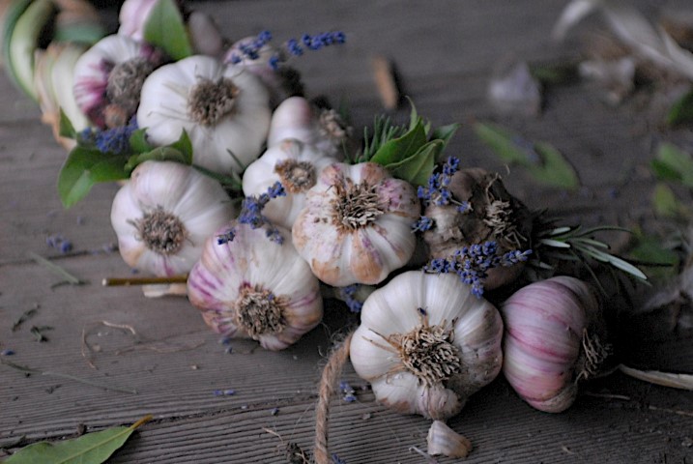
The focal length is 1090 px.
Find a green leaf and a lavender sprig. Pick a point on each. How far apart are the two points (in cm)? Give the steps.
Green leaf: at (530, 156), depth ≈ 52.2 cm
Lavender sprig: at (286, 48), depth ≈ 45.0 cm
Offset in the image plane ≈ 12.0 cm
Depth offset = 52.2 − 45.0 = 7.2 cm
Distance = √(offset in the image plane² + depth offset²) = √(12.0² + 7.2²) = 14.0 cm
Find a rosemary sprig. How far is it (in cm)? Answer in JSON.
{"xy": [582, 247], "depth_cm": 41.7}
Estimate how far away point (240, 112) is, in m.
0.432
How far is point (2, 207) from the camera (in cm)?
47.8
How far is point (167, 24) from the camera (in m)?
0.448
